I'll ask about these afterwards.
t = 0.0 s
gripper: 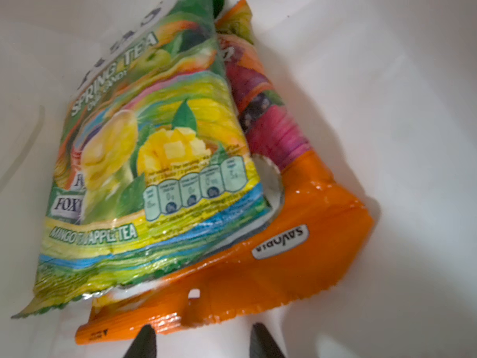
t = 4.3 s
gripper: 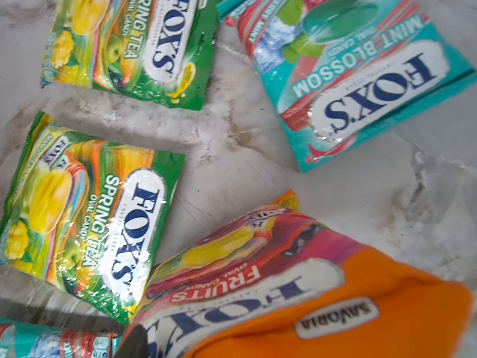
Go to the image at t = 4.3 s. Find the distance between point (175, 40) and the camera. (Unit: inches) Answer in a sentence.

The image puts point (175, 40) at a depth of 9.1 inches.

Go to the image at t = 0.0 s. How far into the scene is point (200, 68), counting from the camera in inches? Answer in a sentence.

The image puts point (200, 68) at a depth of 4.9 inches.

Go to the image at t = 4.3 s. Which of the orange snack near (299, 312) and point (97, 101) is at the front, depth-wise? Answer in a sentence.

Of the orange snack near (299, 312) and point (97, 101), the lower depth value goes to the orange snack near (299, 312).

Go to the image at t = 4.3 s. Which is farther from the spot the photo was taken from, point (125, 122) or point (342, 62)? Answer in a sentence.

Checking point (125, 122) against point (342, 62), the farther from the camera turns out to be point (125, 122).

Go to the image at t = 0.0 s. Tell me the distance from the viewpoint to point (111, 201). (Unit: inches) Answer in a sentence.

By my estimate, point (111, 201) is 4.8 inches from the camera.

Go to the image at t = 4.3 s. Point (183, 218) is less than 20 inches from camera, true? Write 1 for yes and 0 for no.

1

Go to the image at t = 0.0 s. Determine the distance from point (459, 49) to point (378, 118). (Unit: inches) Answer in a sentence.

The distance from point (459, 49) to point (378, 118) is 1.7 inches.

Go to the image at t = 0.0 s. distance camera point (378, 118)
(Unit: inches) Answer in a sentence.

The range from the camera to point (378, 118) is 5.9 inches.

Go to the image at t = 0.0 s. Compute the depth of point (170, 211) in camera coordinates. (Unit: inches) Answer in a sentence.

The camera sees point (170, 211) at a depth of 4.5 inches.

